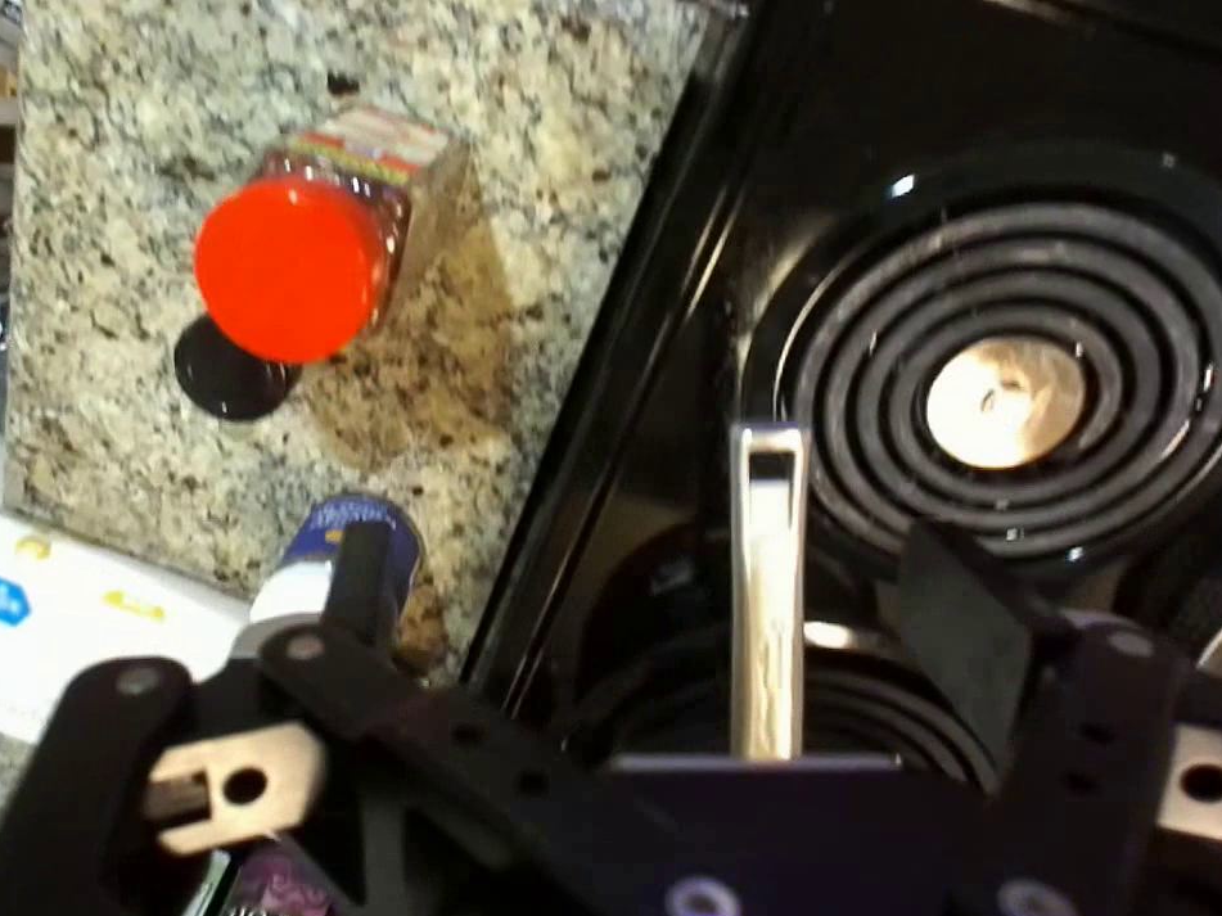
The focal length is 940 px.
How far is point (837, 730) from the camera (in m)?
0.429
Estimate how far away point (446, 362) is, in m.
0.449
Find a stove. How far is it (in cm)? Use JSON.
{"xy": [951, 271], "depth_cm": 33.6}
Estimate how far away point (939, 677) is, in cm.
14.9
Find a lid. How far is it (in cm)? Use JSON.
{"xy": [289, 242], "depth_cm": 27.4}
